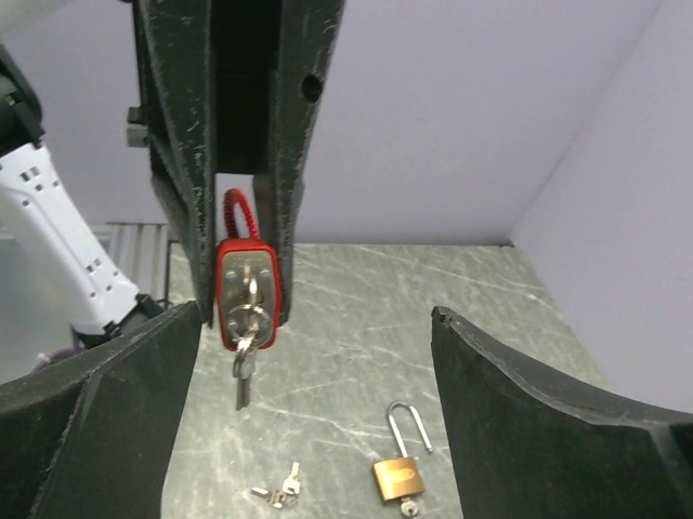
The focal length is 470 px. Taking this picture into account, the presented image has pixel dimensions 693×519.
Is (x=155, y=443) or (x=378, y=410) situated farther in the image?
(x=378, y=410)

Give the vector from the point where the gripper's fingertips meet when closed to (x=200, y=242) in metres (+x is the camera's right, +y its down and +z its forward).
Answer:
(-0.037, -0.024, 0.004)

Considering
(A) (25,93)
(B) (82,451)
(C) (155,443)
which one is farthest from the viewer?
(A) (25,93)

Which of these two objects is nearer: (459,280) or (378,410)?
(378,410)

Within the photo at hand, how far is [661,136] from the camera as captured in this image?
714mm

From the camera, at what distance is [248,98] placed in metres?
0.178

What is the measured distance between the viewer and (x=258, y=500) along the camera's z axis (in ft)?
1.800

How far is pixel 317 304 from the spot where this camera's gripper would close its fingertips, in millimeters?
631

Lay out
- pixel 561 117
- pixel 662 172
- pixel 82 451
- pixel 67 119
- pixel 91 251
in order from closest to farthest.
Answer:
pixel 82 451
pixel 91 251
pixel 67 119
pixel 662 172
pixel 561 117

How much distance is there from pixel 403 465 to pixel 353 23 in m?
0.586

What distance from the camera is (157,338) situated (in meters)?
0.112

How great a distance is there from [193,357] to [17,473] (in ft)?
0.263

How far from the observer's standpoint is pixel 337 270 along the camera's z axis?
2.763 ft

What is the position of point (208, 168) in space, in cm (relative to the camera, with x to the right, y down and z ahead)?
(-4.5, -3.0, 15.2)

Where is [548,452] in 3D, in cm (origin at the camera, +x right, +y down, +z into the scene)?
(2.9, 2.8, 6.8)

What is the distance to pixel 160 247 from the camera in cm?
77.8

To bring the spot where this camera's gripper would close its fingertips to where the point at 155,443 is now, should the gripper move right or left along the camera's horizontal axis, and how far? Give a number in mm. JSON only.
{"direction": "left", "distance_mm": 35}

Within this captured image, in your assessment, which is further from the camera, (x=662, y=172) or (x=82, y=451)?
(x=662, y=172)

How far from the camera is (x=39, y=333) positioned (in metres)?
0.617

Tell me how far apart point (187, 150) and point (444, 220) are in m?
0.844

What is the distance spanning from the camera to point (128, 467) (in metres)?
0.096

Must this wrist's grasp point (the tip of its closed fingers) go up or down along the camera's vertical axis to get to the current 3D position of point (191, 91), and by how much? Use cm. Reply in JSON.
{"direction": "up", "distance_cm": 7.1}

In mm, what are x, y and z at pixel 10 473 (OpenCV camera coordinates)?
(-45, 29, 61)

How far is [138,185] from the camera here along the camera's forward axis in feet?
2.451

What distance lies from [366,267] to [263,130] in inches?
26.99

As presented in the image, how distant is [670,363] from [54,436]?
2.725 feet

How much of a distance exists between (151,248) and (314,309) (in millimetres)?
291
